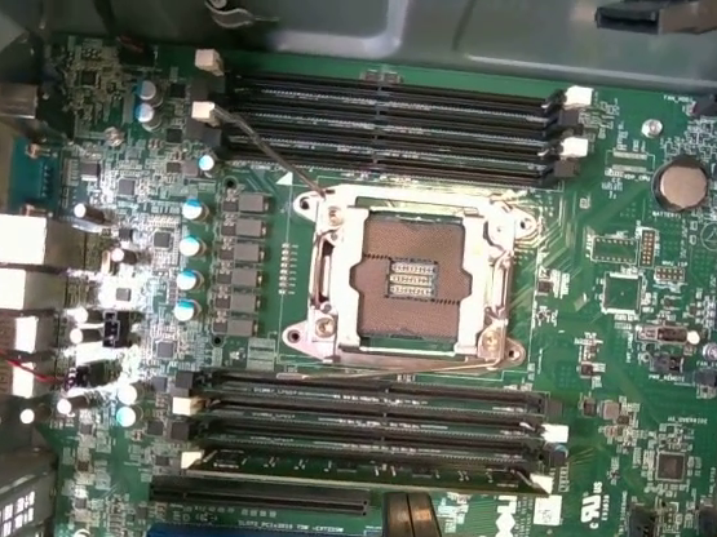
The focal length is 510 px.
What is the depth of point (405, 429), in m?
0.218
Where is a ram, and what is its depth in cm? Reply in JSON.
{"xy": [370, 461], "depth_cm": 21.4}
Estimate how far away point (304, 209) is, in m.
0.216
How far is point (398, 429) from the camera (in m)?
0.218
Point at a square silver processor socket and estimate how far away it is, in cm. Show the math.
Pixel: (405, 282)
Endpoints: (310, 271), (508, 286)
Size in pixels = sqrt((508 - 310)^2 + (286 - 271)^2) = 199 px
Actual size ≈ 8.4 cm
Distance from the camera = focal length * actual size / size in pixels = 510 * 8.4 / 199 = 21.5 cm
